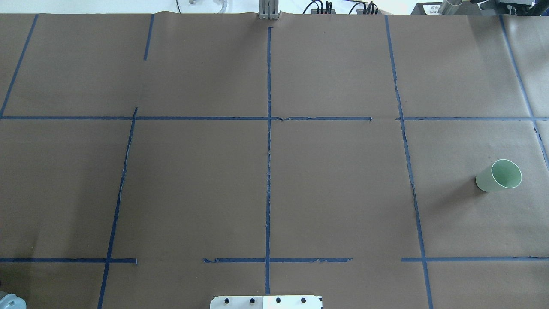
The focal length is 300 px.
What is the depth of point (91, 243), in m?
0.762
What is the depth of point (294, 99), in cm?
92.1
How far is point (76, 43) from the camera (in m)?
0.984
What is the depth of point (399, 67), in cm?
96.9
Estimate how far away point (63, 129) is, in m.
0.878
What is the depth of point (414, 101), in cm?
92.4
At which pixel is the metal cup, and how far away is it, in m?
(448, 7), 1.074 m
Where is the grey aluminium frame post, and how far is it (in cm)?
(268, 9), 99.4 cm
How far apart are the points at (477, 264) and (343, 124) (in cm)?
49.7
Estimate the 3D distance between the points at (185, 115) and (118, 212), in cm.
32.5
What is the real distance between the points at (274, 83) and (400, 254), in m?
0.601
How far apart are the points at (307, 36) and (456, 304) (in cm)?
87.5
